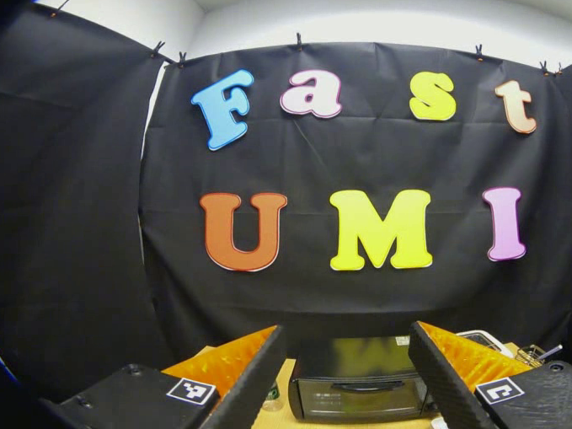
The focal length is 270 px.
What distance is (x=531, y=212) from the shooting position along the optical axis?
654 millimetres

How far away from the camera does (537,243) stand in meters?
0.636

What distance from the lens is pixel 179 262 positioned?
0.875 meters

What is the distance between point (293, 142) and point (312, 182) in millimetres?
168

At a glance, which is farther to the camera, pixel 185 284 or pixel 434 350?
pixel 185 284

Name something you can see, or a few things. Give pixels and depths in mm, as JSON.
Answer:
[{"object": "electric oven", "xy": [359, 387], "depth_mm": 373}, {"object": "white toaster", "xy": [486, 338], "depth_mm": 463}]

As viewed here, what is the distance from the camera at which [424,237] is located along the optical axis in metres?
0.753

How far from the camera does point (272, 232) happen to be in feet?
2.752

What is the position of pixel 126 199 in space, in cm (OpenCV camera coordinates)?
(-56.5, -5.6, 82.0)

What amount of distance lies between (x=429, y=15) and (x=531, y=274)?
4.674ft

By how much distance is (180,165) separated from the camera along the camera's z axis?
35.87 inches

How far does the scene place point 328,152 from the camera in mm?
830

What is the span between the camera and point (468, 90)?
758mm

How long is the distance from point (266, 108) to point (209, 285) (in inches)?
27.92

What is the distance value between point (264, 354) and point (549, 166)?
1.117 meters

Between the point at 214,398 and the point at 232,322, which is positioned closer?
the point at 214,398

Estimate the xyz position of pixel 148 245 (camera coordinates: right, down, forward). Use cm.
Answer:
(-51.1, 12.4, 88.9)
